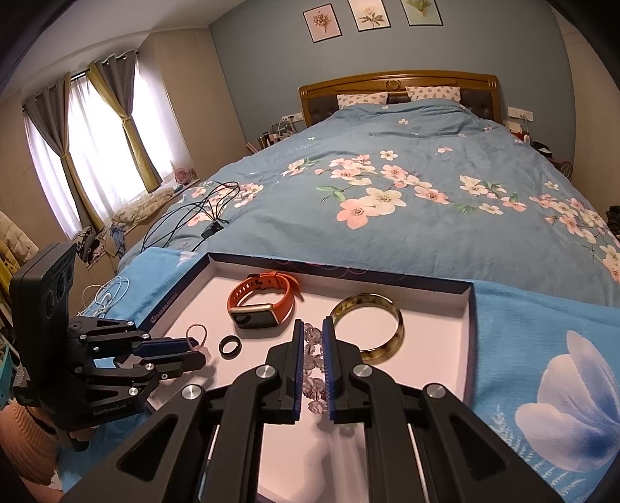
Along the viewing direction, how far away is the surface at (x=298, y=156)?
34 in.
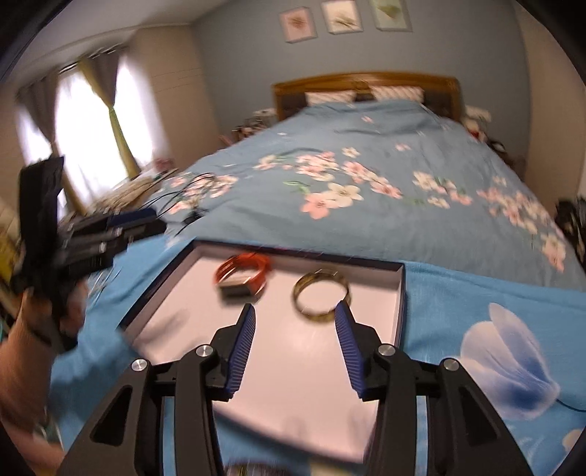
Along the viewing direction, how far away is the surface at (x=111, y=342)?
9 in.
